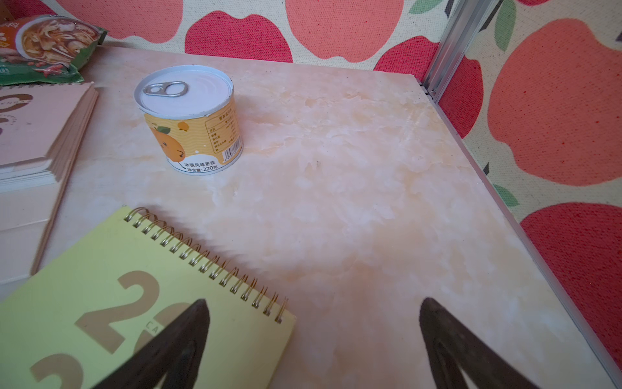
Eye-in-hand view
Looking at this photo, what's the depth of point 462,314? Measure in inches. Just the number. 6.4
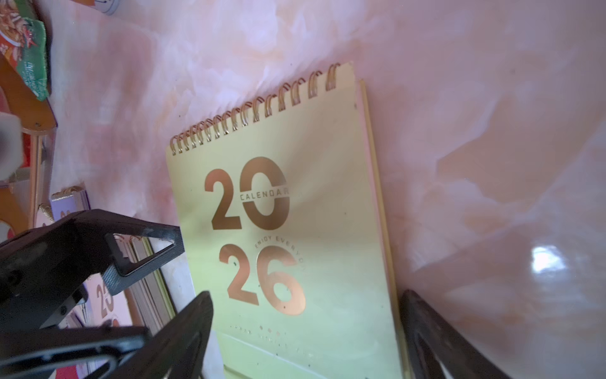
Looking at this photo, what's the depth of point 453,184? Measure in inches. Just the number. 3.2
